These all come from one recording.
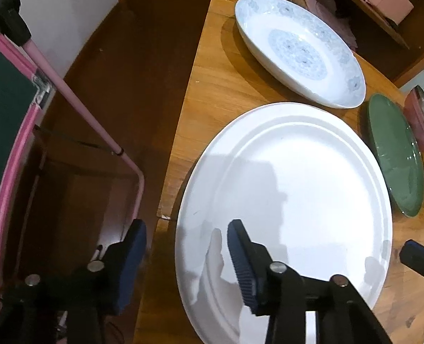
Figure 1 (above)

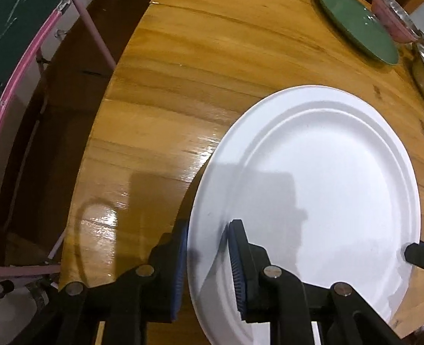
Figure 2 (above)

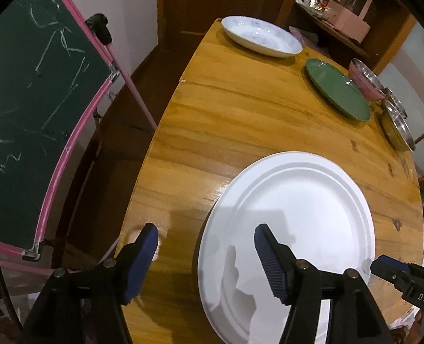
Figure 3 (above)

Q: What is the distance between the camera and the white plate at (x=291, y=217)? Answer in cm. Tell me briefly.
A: Depth: 17.2 cm.
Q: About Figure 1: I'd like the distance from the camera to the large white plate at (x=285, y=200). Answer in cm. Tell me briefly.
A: Around 16.4 cm.
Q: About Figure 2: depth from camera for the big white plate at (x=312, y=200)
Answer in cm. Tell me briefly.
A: 15.5 cm, roughly.
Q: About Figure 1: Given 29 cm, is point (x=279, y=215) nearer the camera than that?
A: yes
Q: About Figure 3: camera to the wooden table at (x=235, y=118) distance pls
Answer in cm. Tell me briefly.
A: The depth is 21.7 cm.
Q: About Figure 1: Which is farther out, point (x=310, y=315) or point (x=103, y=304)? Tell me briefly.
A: Point (x=310, y=315), I'd say.
